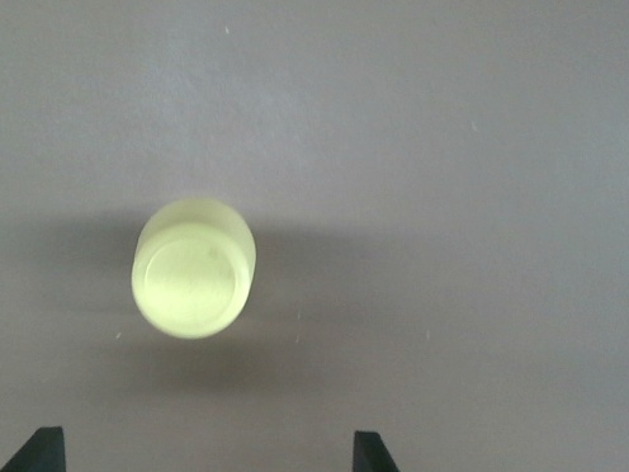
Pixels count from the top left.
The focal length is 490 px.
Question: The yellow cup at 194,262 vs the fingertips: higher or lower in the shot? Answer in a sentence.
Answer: The yellow cup at 194,262 is higher in the shot.

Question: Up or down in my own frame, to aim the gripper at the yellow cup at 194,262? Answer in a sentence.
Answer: It's up.

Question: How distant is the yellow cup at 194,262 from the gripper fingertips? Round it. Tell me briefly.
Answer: About 0.09 meters from the yellow cup at 194,262.

